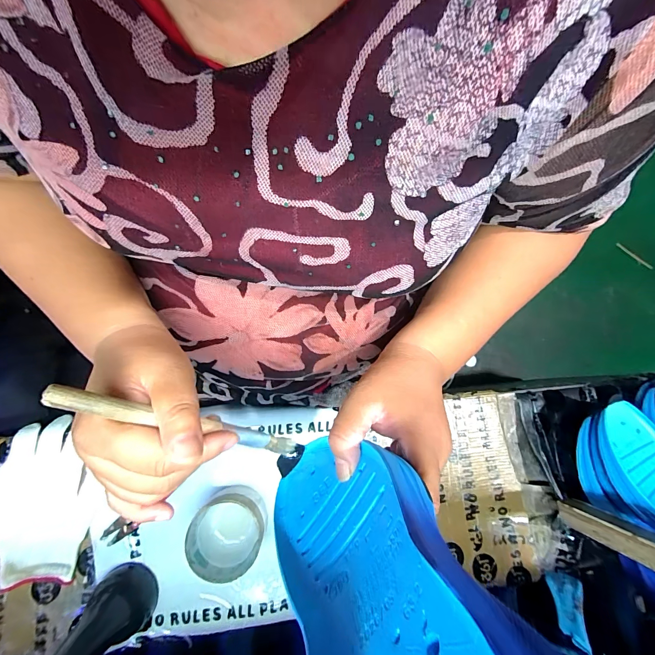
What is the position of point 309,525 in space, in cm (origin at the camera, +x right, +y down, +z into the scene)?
(-1.2, 13.0, 20.4)

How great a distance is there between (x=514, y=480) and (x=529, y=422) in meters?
0.083

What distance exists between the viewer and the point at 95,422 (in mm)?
164

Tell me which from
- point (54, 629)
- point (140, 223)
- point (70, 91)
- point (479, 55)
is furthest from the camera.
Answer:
point (54, 629)

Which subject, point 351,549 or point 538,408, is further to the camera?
point 538,408

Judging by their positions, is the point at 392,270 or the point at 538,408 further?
the point at 538,408

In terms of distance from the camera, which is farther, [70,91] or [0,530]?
[0,530]

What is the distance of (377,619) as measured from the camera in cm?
12.4

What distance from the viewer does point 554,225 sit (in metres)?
0.257

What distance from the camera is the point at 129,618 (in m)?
0.335

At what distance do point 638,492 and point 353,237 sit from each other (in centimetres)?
43.5

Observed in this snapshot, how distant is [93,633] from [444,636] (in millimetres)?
388

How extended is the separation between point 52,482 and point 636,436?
0.727m

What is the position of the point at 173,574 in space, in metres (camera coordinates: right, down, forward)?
(-0.188, 0.300, 0.381)

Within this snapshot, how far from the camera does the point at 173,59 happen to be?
0.141 metres

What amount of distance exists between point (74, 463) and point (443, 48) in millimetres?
541

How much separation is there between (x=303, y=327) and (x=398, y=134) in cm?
16.4

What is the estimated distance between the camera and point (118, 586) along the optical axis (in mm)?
356

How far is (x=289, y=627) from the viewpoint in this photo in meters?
0.438

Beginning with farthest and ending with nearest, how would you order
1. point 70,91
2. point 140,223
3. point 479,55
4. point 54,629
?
point 54,629 > point 140,223 > point 70,91 > point 479,55

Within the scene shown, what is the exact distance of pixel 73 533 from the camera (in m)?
0.381

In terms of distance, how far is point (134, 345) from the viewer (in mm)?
200

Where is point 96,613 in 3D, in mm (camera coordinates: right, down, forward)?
(-240, 297, 325)
